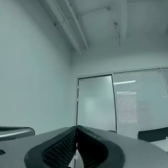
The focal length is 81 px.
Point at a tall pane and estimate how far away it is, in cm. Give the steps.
Pixel: (96, 104)
Edge pixels: (77, 102), (114, 102)
Apparent size = 114 - 77 = 37 px
Real size: about 90.0 cm
Distance from the camera = focal length * real size / apparent size = 81 * 90.0 / 37 = 197.0 cm
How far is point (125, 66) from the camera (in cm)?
190.2
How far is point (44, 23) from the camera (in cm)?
156.5
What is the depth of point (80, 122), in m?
1.85
